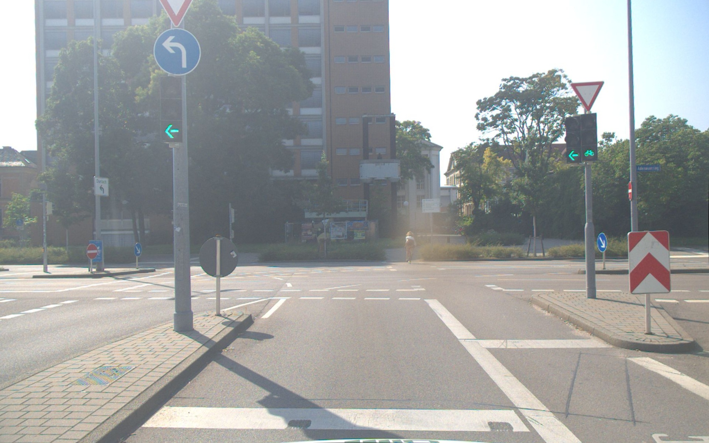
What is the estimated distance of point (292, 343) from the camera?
775 cm

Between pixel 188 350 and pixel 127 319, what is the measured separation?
154 inches

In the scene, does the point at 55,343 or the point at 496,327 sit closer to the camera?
the point at 55,343

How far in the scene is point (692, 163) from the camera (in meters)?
34.9

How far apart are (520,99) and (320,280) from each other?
50018 millimetres

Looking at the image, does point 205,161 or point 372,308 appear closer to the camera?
point 372,308

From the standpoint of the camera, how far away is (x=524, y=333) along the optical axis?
329 inches

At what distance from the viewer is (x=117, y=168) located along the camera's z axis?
42.5 meters

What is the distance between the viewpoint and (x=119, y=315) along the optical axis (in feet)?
34.4

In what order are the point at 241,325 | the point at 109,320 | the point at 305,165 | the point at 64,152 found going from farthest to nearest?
the point at 305,165 → the point at 64,152 → the point at 109,320 → the point at 241,325

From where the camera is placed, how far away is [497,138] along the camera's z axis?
65.3 m

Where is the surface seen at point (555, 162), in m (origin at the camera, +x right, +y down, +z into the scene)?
(21.74, -5.84, 66.25)

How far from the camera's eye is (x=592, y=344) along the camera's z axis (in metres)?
7.57

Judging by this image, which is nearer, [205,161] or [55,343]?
[55,343]

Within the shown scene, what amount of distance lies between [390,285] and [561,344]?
7.72 meters

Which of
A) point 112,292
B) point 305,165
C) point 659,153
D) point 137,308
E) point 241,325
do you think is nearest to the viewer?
point 241,325

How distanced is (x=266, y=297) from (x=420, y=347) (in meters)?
6.22

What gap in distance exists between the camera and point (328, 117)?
241ft

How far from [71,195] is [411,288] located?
110 feet

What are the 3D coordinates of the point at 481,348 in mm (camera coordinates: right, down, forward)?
(1496, 1535, 7367)

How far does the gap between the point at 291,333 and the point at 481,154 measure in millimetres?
57473

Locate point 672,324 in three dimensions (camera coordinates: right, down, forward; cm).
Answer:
(415, 135, 792)

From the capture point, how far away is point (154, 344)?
693 cm
